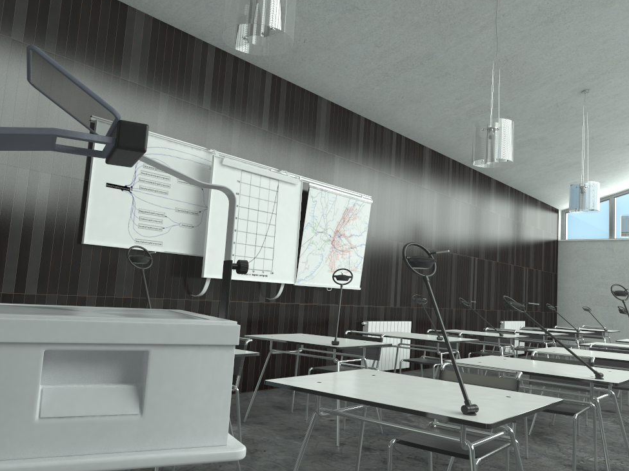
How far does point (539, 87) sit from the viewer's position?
24.0 feet

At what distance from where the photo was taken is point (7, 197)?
3881 mm

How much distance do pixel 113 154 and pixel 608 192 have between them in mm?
13234

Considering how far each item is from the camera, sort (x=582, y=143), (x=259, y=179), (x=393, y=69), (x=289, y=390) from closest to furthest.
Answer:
(x=259, y=179), (x=289, y=390), (x=393, y=69), (x=582, y=143)

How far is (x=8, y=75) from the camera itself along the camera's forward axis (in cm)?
394

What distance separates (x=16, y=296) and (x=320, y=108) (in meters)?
3.91

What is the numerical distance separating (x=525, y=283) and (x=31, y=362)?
11.5 metres

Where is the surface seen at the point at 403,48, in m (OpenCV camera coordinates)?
(0.93, -1.95, 5.99)

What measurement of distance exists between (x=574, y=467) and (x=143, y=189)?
11.9 feet

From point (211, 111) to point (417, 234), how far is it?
154 inches

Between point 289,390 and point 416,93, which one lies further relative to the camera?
point 416,93

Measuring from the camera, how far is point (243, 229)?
526 cm

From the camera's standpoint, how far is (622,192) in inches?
498

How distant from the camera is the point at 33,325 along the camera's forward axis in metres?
1.03

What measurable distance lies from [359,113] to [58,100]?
236 inches

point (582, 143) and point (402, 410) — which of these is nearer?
point (402, 410)

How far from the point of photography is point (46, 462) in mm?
1013

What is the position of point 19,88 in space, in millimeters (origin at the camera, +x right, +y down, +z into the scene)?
(-2062, -1028, 3987)

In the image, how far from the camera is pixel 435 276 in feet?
28.1

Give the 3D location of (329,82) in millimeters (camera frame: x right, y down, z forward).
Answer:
(171, -1700, 6352)

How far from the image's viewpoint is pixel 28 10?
408 centimetres

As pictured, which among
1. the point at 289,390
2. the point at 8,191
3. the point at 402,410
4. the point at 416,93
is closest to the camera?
the point at 402,410

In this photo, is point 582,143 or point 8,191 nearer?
point 8,191
